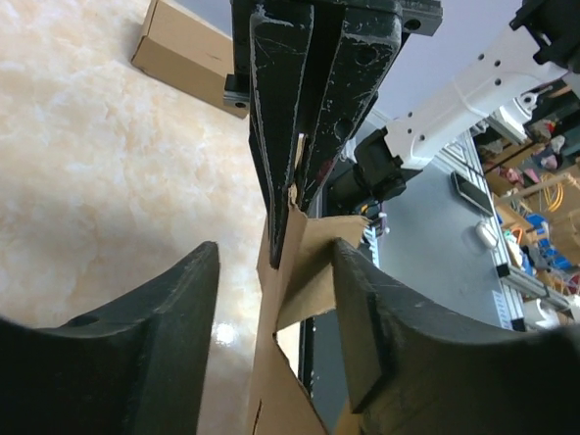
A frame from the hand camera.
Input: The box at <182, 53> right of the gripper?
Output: nope
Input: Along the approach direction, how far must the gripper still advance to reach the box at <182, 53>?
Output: Still 15.5 in.
